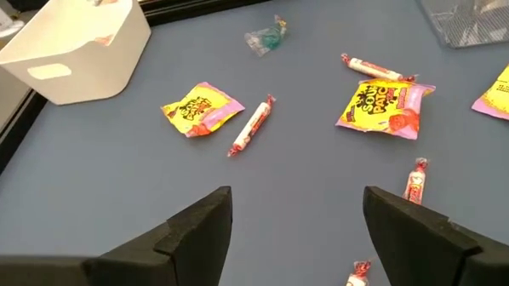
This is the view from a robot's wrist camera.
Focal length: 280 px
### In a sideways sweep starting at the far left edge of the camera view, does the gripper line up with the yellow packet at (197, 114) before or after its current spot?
Before

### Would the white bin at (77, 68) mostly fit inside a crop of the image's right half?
No

